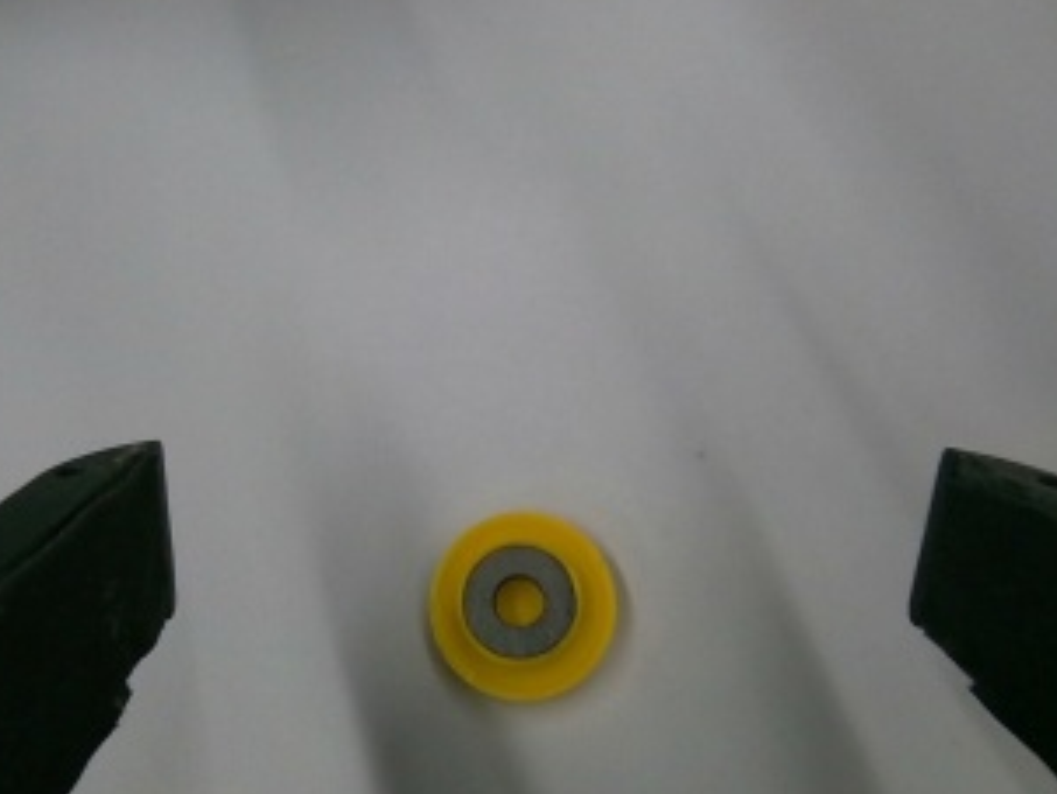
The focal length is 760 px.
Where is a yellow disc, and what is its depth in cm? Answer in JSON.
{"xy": [512, 680], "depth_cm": 11.8}
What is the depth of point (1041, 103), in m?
0.15
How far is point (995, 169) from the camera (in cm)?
14.5
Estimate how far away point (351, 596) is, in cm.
13.1
